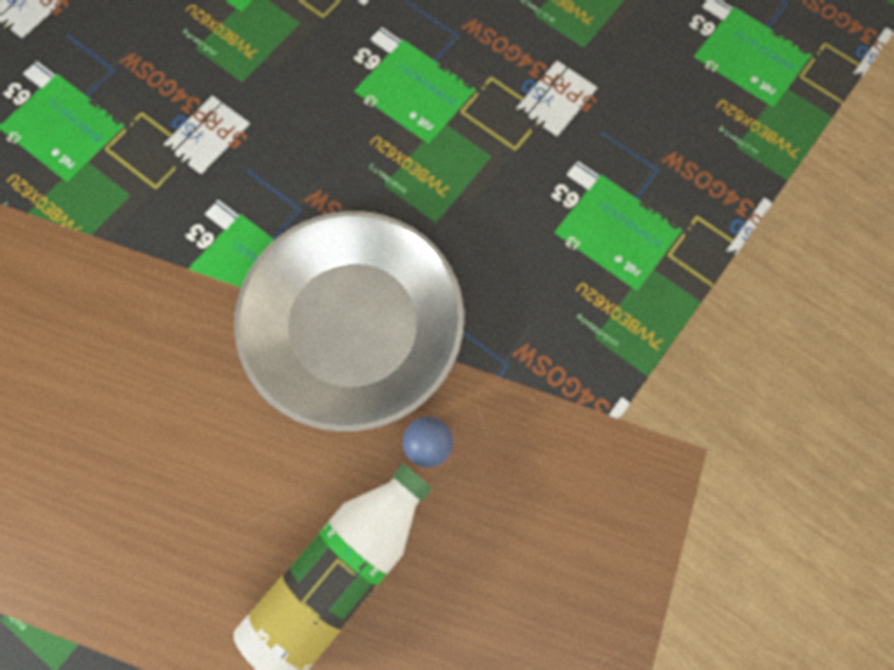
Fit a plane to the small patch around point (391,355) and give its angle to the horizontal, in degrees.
0
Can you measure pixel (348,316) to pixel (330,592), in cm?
22.1
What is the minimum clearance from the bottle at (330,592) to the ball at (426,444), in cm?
0.6
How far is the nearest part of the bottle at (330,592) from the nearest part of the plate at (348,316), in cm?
3.4
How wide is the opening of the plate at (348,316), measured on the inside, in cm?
17.8
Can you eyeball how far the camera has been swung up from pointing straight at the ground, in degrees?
15
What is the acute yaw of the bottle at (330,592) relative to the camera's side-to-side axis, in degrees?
50
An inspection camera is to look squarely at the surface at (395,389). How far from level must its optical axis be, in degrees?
60
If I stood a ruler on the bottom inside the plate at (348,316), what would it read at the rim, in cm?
2.1
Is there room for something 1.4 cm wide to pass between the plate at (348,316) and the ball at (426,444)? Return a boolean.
False
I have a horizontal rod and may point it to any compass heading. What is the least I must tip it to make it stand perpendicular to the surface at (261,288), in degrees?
56
